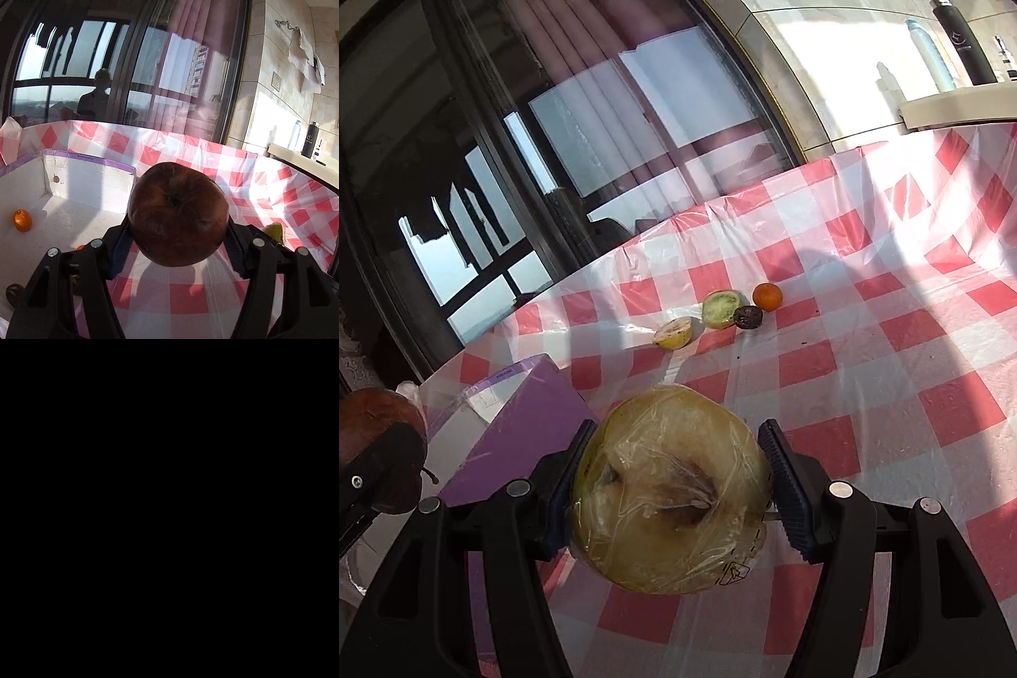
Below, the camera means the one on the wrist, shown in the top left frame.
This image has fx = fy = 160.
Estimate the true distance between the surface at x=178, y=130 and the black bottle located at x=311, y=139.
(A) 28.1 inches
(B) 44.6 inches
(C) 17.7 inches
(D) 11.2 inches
(A)

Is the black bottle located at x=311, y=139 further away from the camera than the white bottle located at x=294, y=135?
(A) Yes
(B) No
(B)

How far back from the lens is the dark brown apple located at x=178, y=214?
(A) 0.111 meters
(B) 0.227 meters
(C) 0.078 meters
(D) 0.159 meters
(C)

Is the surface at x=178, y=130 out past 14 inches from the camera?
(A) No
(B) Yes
(B)

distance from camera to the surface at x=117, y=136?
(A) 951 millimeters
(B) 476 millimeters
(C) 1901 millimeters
(B)

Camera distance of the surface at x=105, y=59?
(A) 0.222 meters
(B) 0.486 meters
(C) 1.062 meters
(B)

